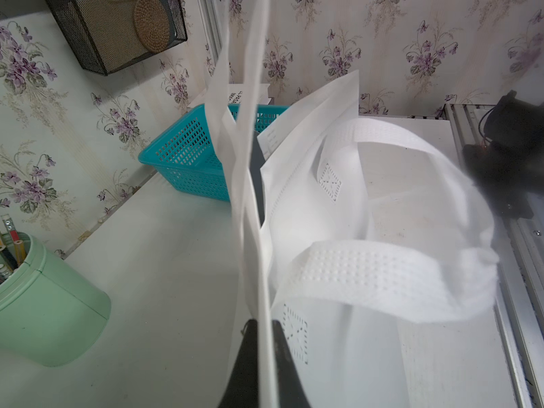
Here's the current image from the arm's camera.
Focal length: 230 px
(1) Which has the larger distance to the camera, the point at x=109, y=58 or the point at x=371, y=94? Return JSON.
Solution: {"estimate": "point at x=371, y=94"}
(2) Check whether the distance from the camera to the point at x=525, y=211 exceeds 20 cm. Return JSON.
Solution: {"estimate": true}
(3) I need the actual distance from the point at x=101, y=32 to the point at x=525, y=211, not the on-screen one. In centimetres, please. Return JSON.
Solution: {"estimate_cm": 79.5}
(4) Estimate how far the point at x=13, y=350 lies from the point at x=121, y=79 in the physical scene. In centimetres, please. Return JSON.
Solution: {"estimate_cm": 52.7}
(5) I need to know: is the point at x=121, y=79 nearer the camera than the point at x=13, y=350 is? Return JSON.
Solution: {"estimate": false}
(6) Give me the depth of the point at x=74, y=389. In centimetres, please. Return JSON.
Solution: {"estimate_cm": 29.6}
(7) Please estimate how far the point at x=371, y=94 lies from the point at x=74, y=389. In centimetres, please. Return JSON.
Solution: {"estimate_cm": 92.6}
